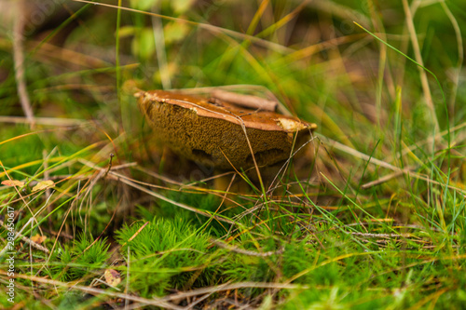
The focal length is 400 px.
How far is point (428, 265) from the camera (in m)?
0.180
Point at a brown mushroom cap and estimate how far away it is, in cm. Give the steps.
Location: (221, 129)
Endpoints: (141, 109), (301, 144)
Size in the image = √((301 − 141)² + (144 − 109)²) = 164 px
True size ≈ 8.2 cm
Depth = focal length × true size / size in the image = 400 × 8.2 / 164 = 20.0 cm
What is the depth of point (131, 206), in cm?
24.1
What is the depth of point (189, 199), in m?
0.236
